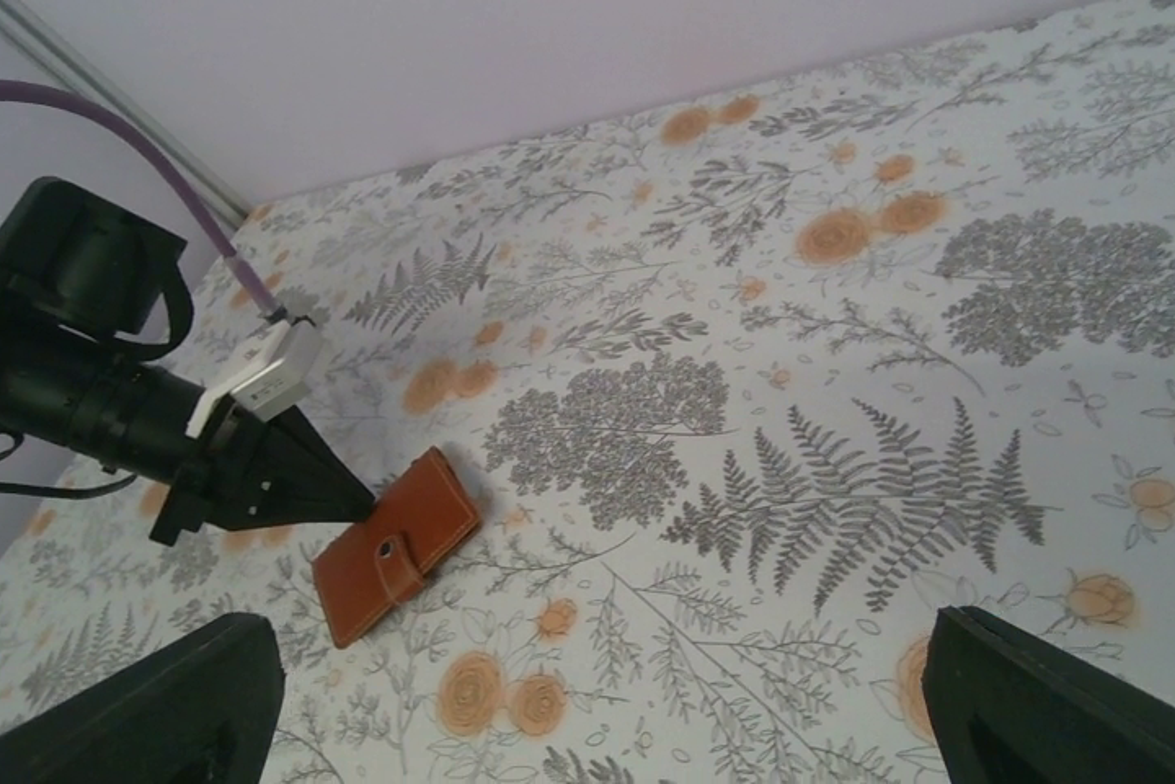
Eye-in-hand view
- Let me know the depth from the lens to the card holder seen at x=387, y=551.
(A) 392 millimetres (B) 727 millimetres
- (A) 392 millimetres
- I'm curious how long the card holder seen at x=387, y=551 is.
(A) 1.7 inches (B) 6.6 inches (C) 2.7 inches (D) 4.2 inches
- (D) 4.2 inches
